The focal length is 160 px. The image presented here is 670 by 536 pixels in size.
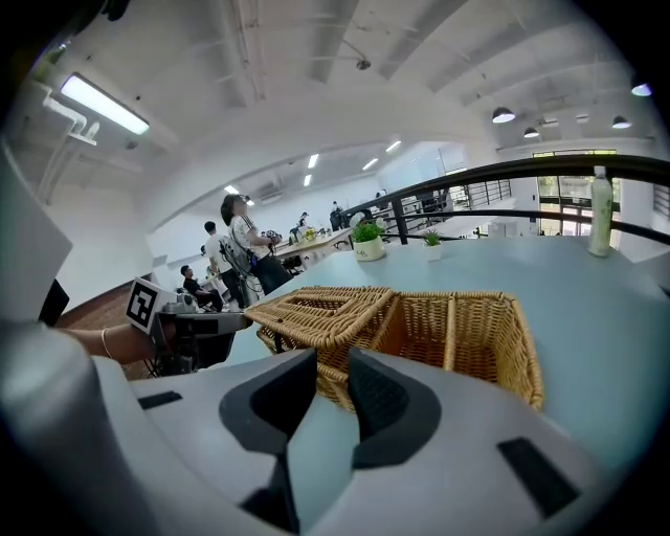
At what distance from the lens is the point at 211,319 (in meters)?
0.176

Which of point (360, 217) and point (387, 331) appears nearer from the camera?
point (387, 331)

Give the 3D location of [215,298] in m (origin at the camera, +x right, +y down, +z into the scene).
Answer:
(-2.517, 0.556, 2.877)

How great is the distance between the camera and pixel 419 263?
0.436 metres

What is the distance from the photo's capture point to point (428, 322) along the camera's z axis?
17.7cm

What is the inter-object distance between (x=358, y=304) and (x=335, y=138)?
316.6 centimetres

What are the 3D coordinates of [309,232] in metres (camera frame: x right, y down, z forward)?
(-0.360, -0.592, 2.289)

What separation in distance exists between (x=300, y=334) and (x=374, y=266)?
0.439 m

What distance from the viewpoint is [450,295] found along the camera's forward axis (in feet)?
0.492

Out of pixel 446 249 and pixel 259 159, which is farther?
pixel 259 159

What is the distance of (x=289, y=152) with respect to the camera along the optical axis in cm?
215.0

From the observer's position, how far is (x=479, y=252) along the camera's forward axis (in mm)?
350

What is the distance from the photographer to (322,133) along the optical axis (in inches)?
86.24

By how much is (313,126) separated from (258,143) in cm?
98.3

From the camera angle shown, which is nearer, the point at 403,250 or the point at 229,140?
the point at 403,250

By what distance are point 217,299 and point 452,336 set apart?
387.1 centimetres

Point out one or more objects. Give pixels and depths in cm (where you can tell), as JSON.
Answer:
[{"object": "lid", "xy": [326, 309]}, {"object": "open basket", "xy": [471, 336], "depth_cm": 14.9}]

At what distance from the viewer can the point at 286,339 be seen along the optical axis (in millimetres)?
179
